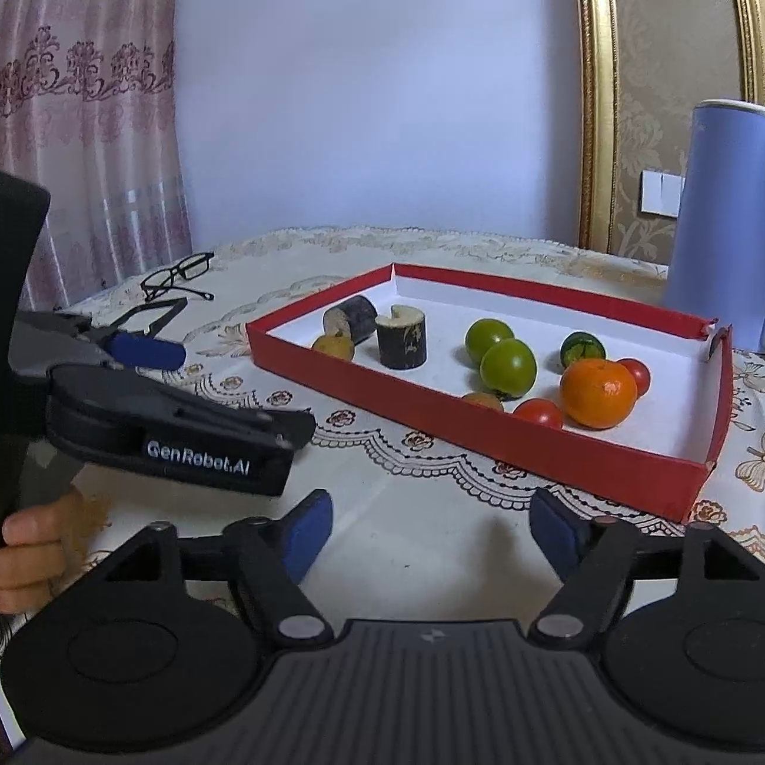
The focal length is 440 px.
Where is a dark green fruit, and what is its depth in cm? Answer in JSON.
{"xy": [506, 370], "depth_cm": 25.9}
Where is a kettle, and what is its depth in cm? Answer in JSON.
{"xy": [742, 266], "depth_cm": 30.7}
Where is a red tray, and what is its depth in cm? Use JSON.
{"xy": [654, 463], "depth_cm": 16.8}
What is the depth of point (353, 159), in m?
1.016
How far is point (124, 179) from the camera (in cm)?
99.5
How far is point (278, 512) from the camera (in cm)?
19.4
